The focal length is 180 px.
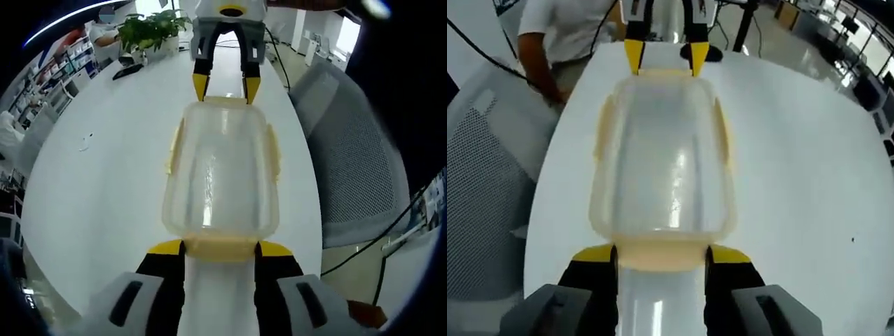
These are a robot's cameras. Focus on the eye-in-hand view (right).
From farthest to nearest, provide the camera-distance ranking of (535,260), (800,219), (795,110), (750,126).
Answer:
1. (795,110)
2. (750,126)
3. (800,219)
4. (535,260)

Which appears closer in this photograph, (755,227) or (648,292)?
(648,292)

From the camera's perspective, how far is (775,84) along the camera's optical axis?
367 mm

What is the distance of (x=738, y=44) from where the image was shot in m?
0.59

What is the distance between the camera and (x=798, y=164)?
0.896ft

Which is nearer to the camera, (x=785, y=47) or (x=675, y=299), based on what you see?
(x=675, y=299)

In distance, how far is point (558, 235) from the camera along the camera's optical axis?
0.650ft

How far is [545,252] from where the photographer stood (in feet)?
0.61

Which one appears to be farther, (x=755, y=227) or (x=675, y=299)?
(x=755, y=227)

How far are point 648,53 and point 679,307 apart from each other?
1.592 ft

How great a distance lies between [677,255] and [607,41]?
972mm

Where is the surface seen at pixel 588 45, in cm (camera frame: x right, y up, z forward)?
(-35.6, 54.3, 62.2)

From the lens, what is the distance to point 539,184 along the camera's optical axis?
224mm

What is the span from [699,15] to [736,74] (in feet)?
0.84

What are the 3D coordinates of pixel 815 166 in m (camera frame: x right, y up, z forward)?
(0.282, 0.002, 0.276)

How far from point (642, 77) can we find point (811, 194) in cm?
32.2

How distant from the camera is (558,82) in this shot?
24.47 inches

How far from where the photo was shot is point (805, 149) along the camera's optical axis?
0.29 meters

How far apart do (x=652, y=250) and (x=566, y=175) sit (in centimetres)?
18.8

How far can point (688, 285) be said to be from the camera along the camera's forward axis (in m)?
0.19

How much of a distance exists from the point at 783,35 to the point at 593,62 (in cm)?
410.9

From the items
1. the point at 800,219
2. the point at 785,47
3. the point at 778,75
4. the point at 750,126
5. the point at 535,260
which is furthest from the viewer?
the point at 785,47

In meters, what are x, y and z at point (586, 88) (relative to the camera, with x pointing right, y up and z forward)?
(-0.164, 0.158, 0.311)
